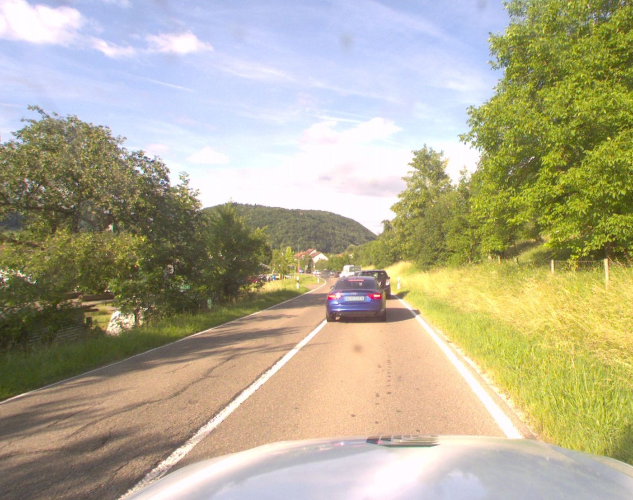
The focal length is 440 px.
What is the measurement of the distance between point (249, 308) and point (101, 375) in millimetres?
10741

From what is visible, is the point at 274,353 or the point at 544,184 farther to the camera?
the point at 544,184

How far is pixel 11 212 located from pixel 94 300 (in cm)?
349

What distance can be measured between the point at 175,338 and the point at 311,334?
315 centimetres

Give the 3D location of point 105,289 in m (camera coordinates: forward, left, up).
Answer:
(17.57, 7.44, -1.46)

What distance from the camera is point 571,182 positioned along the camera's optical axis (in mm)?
11347

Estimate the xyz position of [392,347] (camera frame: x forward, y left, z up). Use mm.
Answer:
(8616, -1569, -1931)

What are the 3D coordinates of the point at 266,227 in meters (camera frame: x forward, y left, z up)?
(24.13, 2.42, 1.14)

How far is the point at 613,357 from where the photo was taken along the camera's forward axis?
201 inches

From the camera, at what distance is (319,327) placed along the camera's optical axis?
40.3 ft

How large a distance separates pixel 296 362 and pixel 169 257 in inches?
385

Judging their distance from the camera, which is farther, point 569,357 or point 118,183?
point 118,183

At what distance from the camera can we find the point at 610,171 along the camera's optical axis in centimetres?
1330

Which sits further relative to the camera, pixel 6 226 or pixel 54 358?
pixel 6 226

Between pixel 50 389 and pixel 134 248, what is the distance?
19.2 ft

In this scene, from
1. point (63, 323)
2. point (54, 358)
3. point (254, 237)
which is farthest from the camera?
point (254, 237)

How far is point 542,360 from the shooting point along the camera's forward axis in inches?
246

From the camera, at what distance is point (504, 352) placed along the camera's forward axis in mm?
6995

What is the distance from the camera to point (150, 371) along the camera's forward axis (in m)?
7.47

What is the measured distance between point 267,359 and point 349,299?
5097 mm

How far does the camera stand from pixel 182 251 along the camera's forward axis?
1752 cm

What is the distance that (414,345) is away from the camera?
28.5 feet

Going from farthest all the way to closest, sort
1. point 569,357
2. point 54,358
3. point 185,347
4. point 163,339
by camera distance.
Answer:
point 163,339
point 185,347
point 54,358
point 569,357
